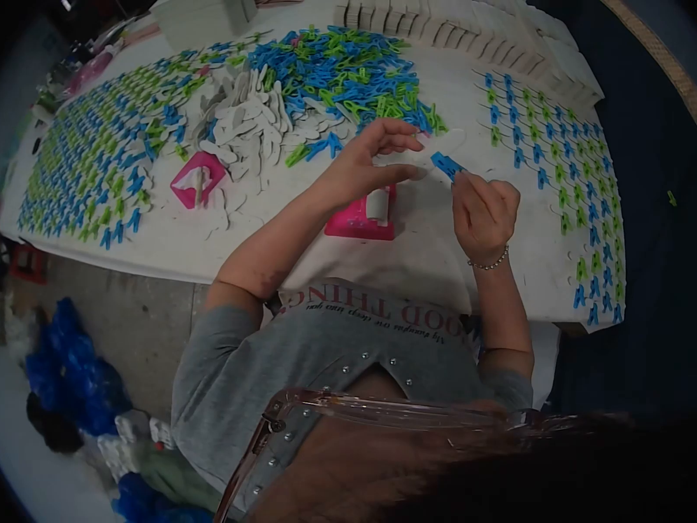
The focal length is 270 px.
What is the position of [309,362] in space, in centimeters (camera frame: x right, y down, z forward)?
(-3.5, 8.8, 22.2)

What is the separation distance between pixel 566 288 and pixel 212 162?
773 mm

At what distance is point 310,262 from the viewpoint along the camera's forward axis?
0.44 meters

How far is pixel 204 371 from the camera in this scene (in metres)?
0.19

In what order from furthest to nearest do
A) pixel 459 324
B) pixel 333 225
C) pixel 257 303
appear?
pixel 333 225
pixel 257 303
pixel 459 324

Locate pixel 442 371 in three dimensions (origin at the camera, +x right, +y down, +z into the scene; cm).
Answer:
(9.5, 11.2, 24.5)

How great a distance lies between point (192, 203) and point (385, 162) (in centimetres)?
37.1

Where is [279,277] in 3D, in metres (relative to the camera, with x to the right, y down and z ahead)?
(-0.093, 0.022, 0.357)

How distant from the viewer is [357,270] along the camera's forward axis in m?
0.44

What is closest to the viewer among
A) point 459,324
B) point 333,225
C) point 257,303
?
point 459,324

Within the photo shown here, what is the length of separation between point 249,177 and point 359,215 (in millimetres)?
224

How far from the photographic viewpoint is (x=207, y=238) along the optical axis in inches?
17.69

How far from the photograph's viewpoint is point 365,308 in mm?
284

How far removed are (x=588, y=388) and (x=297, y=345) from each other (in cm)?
85.5

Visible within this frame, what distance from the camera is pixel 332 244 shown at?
0.45 m

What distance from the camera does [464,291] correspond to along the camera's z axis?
44.1 cm

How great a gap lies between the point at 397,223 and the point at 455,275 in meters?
0.14

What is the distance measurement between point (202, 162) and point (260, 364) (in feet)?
1.40

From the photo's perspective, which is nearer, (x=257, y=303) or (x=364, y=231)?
(x=257, y=303)

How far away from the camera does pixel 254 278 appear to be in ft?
1.10

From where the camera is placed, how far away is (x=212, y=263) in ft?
1.49

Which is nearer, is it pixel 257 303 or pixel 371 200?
pixel 257 303
